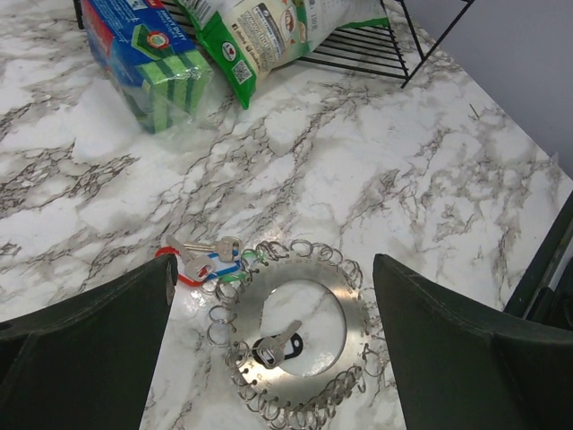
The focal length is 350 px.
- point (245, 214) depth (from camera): 13.8 in.
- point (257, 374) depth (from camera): 11.5 in.
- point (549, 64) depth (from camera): 22.4 in.
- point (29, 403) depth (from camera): 2.6 in.
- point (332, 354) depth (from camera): 12.7 in.
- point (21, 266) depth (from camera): 10.6 in.
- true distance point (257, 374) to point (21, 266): 8.1 in.
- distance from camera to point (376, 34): 21.7 in.
